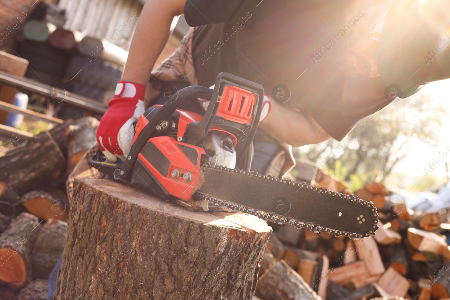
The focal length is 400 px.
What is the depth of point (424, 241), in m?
1.825
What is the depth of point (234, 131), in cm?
90.8
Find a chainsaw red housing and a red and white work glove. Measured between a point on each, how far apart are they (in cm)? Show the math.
Chainsaw red housing: at (172, 161), depth ≈ 87.0 cm
Red and white work glove: at (121, 121), depth ≈ 97.7 cm
Difference across the image ≈ 16.7 cm
Depth difference = 97.7 - 87.0 = 10.7 cm
Straight-line distance = √(difference across the image² + depth difference²) = √(16.7² + 10.7²) = 19.8 cm
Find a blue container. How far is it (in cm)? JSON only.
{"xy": [16, 116], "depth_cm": 252.5}
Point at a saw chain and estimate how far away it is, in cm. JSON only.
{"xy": [298, 188], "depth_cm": 79.4}
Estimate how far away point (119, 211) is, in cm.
84.1
